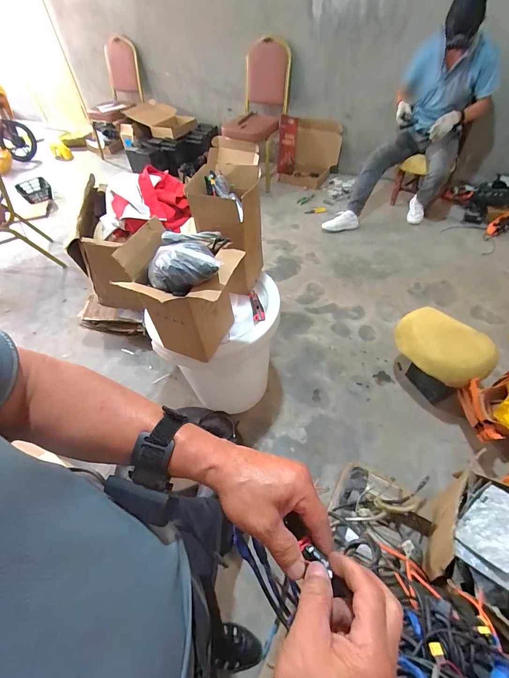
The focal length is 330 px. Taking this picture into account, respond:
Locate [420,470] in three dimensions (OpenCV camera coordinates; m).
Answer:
(0.621, 0.492, 1.219)

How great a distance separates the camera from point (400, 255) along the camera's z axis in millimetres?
1966

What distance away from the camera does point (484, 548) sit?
2.388 ft

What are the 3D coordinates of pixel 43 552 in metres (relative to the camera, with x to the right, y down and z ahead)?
(-0.122, 0.123, 0.188)

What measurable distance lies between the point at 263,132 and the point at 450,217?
56.20 inches

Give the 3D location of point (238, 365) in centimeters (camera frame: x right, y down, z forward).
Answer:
(-5.2, 8.6, 105.3)

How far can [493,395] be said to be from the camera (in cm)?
123.3

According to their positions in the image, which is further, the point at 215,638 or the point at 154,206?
the point at 154,206

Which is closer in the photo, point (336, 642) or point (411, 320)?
point (336, 642)

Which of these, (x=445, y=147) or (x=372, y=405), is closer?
(x=372, y=405)

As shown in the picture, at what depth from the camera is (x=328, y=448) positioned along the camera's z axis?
1352 mm

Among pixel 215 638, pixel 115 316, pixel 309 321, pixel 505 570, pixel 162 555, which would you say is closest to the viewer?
pixel 162 555

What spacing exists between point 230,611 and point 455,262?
2.02 metres

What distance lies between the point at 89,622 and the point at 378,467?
1.26 meters

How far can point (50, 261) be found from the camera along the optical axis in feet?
7.04

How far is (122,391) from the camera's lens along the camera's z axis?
1.131ft

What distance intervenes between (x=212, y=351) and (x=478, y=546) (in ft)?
2.61

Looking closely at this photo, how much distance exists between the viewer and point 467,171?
2213mm

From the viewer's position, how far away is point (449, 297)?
1.78m

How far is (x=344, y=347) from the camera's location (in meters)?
1.62

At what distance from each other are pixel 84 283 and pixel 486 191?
8.598ft

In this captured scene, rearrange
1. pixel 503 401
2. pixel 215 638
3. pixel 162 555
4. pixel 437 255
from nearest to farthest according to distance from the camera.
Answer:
pixel 162 555 < pixel 215 638 < pixel 503 401 < pixel 437 255

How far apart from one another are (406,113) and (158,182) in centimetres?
148.7
